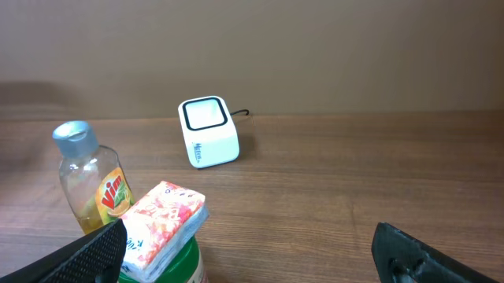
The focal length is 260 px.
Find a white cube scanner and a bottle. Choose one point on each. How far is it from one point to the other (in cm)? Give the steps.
White cube scanner: at (209, 130), depth: about 43.2 cm
Bottle: at (95, 187), depth: about 24.1 cm
Offset in the image plane: about 10.0 cm
Depth offset = 43.2 - 24.1 = 19.1 cm
Total distance = sqrt(offset in the image plane^2 + depth offset^2) = sqrt(10.0^2 + 19.1^2) = 21.6 cm
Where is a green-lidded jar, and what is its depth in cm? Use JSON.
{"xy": [184, 271], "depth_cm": 19.2}
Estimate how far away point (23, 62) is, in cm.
64.9
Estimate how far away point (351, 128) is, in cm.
52.4
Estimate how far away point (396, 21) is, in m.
0.486
